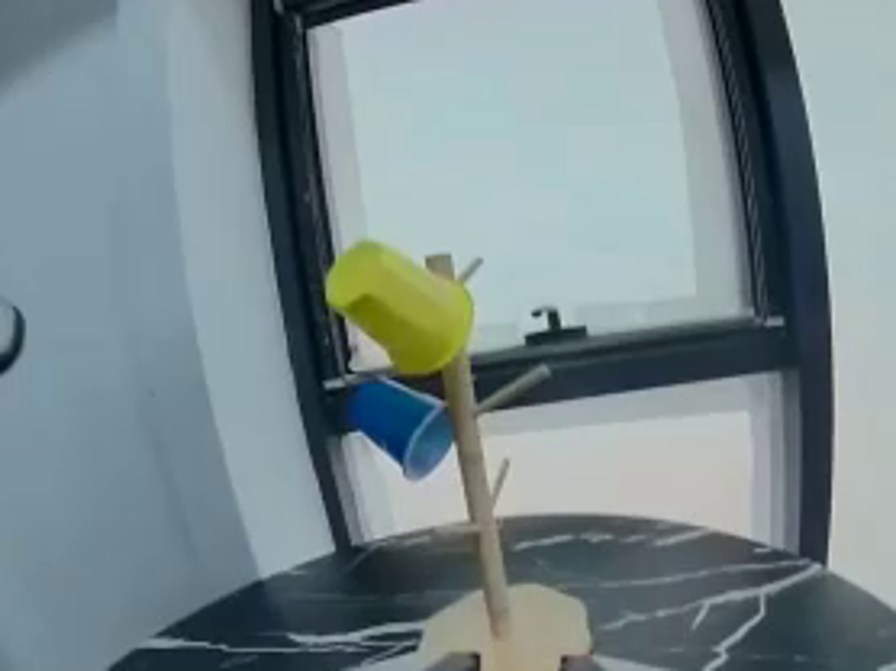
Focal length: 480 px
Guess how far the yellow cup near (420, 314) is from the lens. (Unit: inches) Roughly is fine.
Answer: 11 in
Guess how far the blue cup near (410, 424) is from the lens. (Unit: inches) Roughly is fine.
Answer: 14 in
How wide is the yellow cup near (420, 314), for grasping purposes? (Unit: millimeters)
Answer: 53 mm
